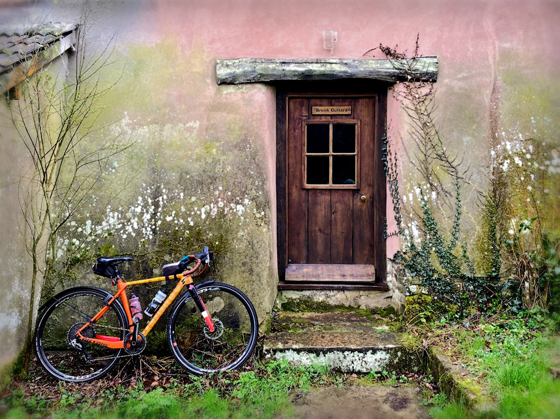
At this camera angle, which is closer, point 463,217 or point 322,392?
point 322,392

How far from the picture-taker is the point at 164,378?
11.2 ft

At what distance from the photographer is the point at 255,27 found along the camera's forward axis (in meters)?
3.90

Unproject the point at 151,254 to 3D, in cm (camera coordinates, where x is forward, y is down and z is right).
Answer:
(381, 43, -122)

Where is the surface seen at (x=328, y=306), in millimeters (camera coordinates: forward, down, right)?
(4297, 1038, 517)

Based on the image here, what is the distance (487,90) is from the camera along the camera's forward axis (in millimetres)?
3887

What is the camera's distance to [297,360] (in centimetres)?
345

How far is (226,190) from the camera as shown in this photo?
3840 millimetres

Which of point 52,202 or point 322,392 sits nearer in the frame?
point 322,392

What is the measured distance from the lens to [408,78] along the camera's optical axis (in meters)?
3.90

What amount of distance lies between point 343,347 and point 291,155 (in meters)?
2.03

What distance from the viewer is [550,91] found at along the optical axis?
3859mm

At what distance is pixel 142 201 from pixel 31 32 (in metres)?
1.73

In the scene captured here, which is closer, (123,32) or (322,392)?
(322,392)

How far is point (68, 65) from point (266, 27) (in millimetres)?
1913

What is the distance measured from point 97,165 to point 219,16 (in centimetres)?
185

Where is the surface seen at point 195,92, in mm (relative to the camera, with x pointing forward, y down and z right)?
(3855, -1128, -813)

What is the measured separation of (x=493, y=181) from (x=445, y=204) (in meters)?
0.52

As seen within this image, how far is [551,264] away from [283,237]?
250cm

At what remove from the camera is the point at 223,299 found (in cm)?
380

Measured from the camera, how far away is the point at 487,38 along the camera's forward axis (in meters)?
3.87
